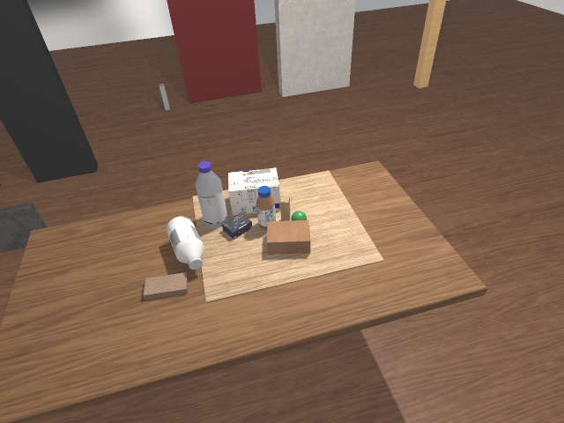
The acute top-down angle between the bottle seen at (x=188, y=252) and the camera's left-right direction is 64 deg.
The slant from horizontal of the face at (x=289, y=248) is 90 deg.
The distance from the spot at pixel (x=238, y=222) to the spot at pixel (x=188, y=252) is 16.0 cm.
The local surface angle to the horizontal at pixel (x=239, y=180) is 0 deg.
